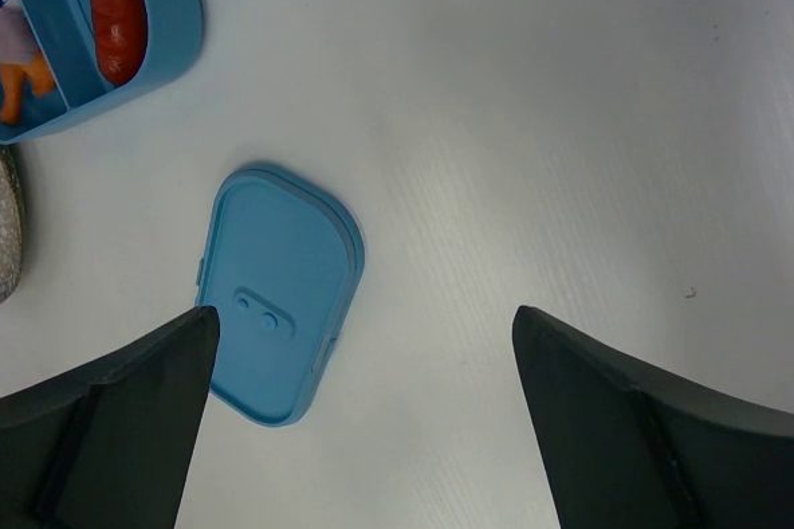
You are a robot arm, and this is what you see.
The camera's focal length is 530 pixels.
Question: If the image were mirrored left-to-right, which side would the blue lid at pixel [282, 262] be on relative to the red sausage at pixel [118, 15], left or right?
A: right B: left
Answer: B

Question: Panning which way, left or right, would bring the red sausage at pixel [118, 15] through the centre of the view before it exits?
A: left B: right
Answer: A

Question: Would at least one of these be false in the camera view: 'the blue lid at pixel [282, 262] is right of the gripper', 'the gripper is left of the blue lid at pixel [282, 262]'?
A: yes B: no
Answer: A

